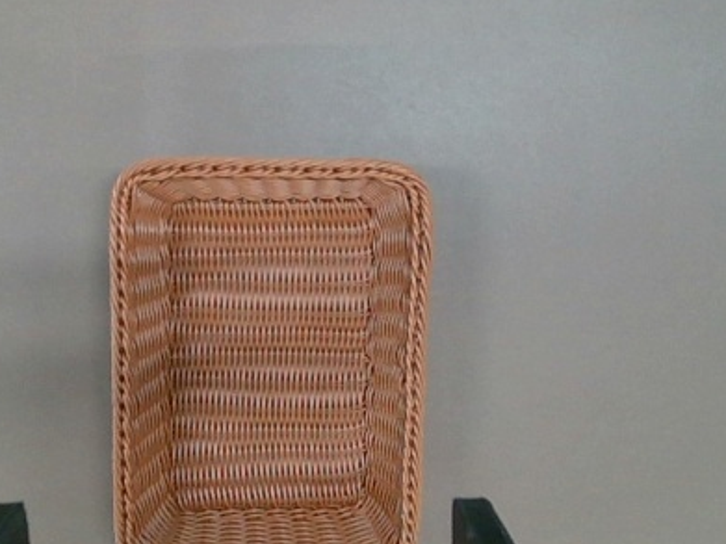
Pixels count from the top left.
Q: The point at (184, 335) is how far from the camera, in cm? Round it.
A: 61 cm
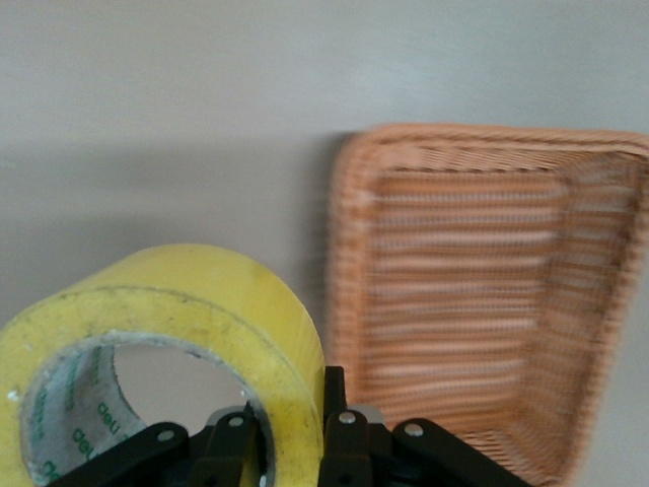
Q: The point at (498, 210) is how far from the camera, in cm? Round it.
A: 33 cm
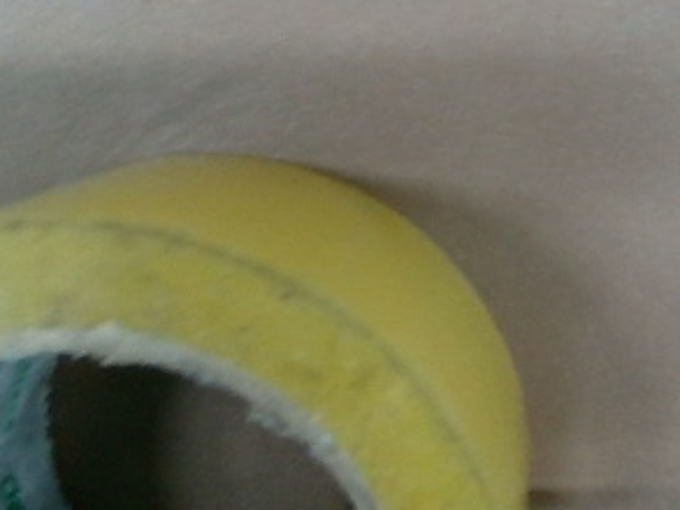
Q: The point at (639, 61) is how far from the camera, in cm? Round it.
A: 13 cm
